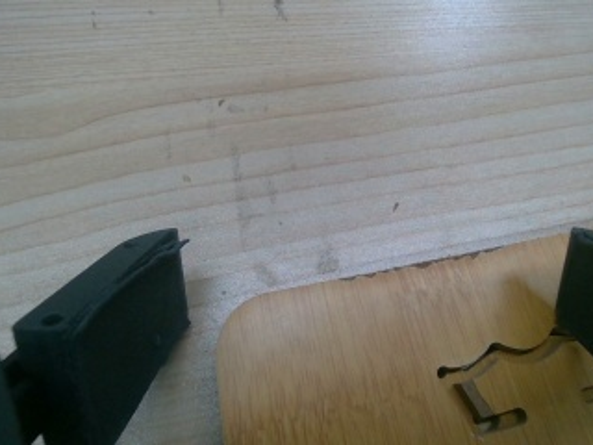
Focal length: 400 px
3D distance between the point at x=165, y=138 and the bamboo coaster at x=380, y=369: 8.9 cm.
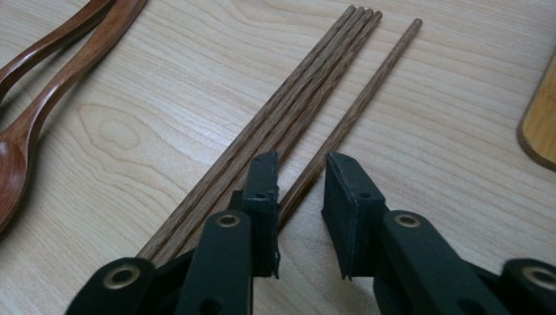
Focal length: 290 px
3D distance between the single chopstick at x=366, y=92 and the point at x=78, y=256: 14.0 cm.
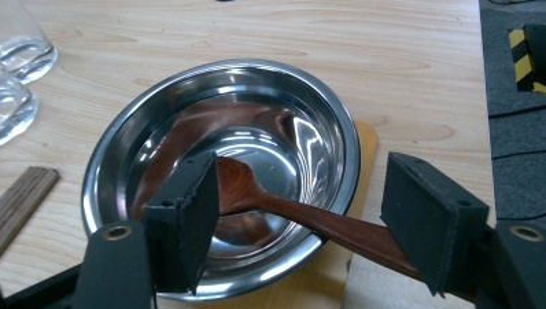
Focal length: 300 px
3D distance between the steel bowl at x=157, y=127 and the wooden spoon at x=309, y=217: 11.8 cm.
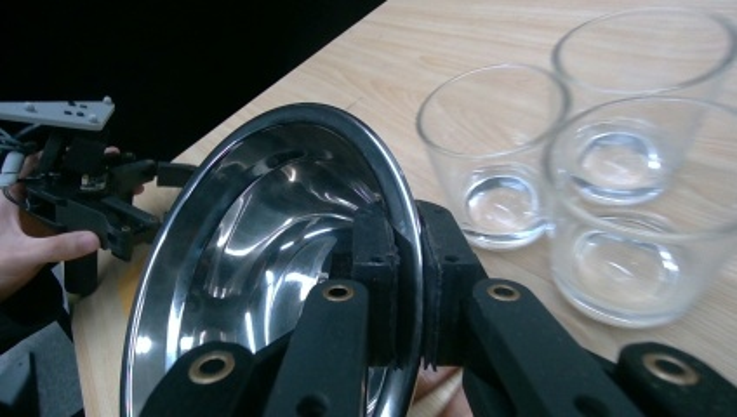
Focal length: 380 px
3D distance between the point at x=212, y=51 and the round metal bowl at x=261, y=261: 115.5 cm.
